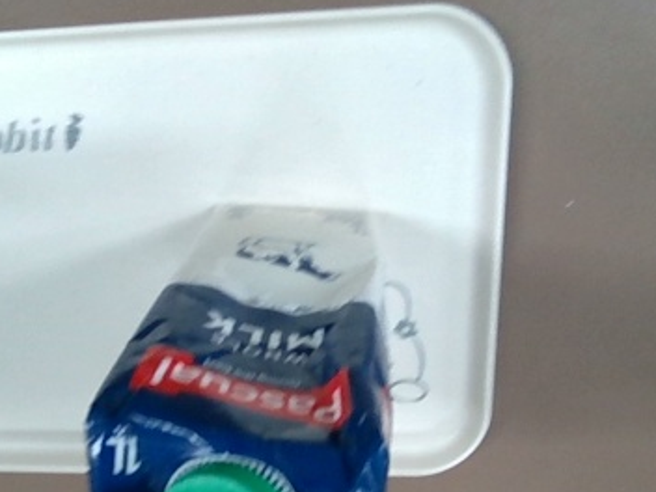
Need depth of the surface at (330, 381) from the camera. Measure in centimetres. That's 18.5 centimetres.
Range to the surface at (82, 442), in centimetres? Depth: 36.6 centimetres.
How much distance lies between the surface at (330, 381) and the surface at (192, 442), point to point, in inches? Around 1.7 inches.
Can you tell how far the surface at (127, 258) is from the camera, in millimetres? 344 millimetres, roughly.
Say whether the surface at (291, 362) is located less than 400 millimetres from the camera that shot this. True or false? True.
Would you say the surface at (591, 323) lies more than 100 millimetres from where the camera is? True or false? True.
